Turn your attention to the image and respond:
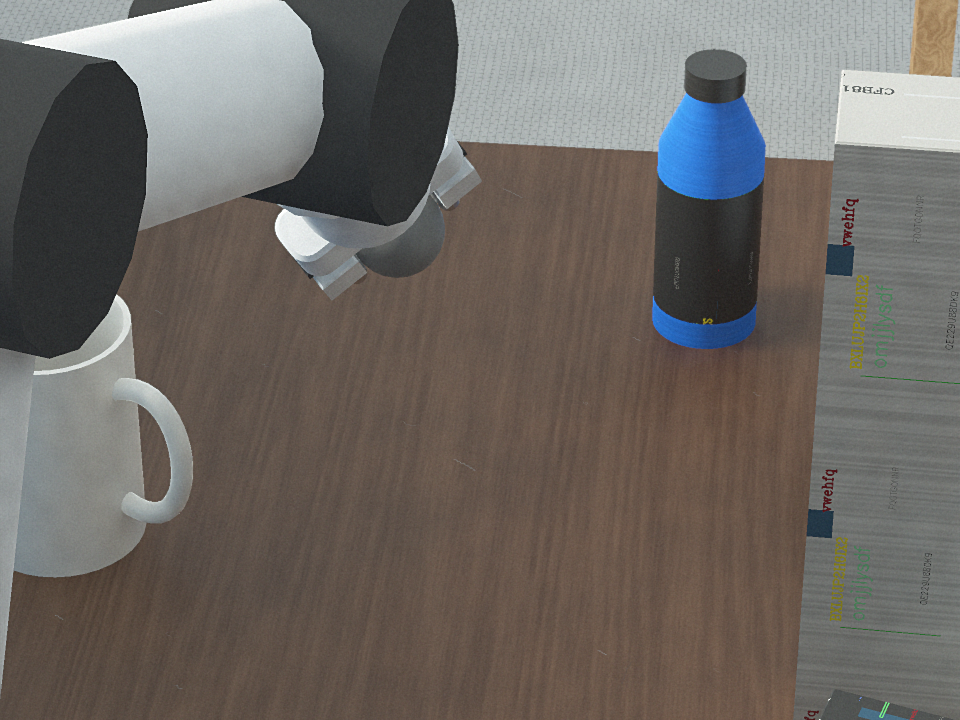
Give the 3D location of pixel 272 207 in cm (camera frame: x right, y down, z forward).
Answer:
(-11.2, -8.2, 173.8)

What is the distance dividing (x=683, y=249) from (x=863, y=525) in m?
0.328

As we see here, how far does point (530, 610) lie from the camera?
1460mm

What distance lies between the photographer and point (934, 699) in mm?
1345

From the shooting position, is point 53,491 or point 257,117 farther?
point 53,491

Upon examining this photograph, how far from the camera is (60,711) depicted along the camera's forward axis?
1404 mm

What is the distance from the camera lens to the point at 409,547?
4.912ft

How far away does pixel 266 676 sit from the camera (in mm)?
1423

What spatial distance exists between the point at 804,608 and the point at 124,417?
330 mm

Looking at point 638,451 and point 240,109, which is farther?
point 638,451

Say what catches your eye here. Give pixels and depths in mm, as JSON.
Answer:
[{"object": "bottle", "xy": [709, 208], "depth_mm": 1580}]

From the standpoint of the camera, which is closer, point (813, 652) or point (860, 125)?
point (860, 125)

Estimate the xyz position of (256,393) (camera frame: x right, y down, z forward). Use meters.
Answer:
(-0.111, 0.017, 1.597)

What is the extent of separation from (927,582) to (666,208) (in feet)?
1.119

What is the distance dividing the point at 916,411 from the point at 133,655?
1.262ft

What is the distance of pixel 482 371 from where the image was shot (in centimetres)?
161.3

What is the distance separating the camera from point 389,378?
160.8cm

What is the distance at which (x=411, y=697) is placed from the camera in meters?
1.411
